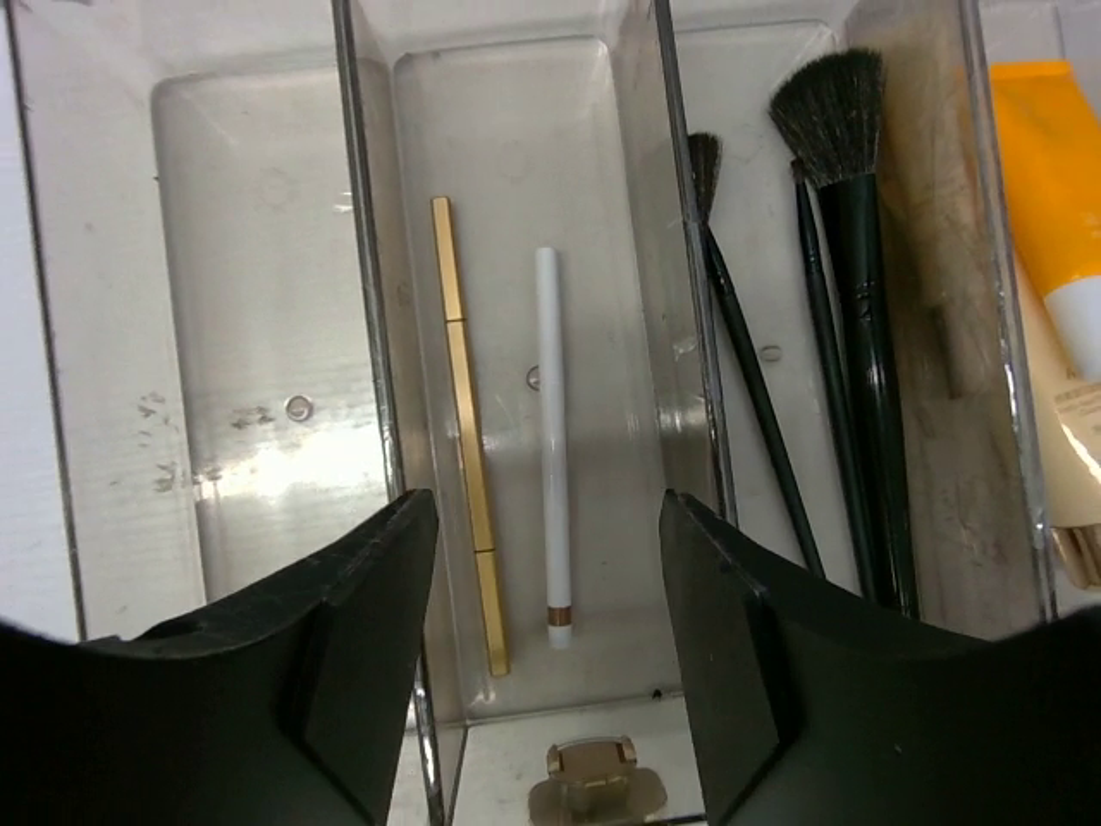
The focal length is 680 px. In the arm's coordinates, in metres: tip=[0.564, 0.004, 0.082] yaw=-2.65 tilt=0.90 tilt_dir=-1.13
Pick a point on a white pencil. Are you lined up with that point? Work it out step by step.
White pencil: at (553, 365)
Going straight down, the gripper lands at: (536, 482)
Error right in the picture: about 0.006 m
Error up in the picture: about 0.039 m
Picture right, in the arm's axes = (cos(yaw), sin(yaw)) = (cos(-2.65), sin(-2.65)) = (-0.882, -0.472)
Picture up, in the arm's axes = (-sin(yaw), cos(yaw)) = (0.472, -0.882)
Move = error right * picture right + error up * picture up = 0.006 * (-0.882, -0.472) + 0.039 * (0.472, -0.882) = (0.013, -0.037) m
Target = tip + move = (0.564, 0.004) + (0.013, -0.037) = (0.577, -0.033) m
Distance to move = sqrt(0.013^2 + (-0.037)^2) = 0.039 m
Lined up (within 0.02 m)? 0.039 >= 0.02, so no
